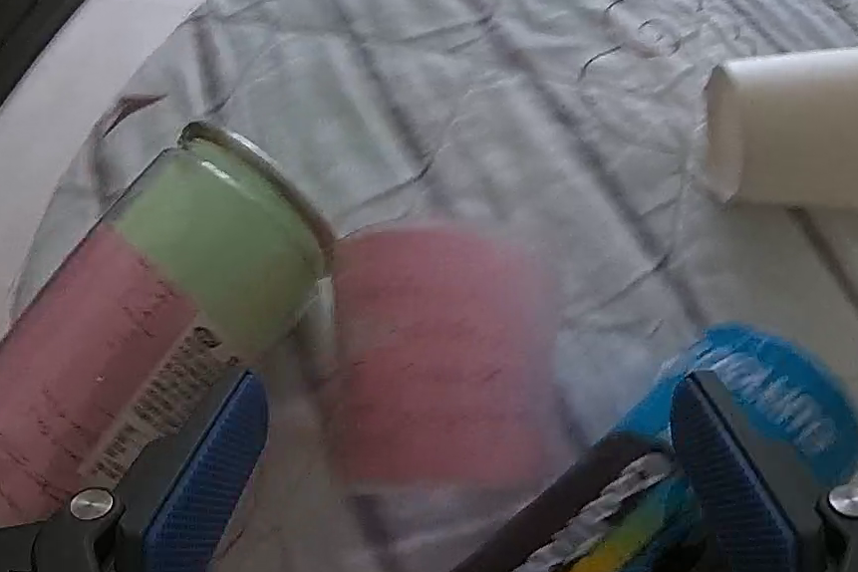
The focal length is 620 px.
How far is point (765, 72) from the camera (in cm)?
19.4
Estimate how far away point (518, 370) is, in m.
0.151
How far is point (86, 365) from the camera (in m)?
0.128
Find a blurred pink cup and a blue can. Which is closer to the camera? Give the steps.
Blurred pink cup: at (436, 354), depth ≈ 14.4 cm
Blue can: at (637, 524), depth ≈ 11.8 cm
Depths: 11.8 < 14.4
Closer: blue can
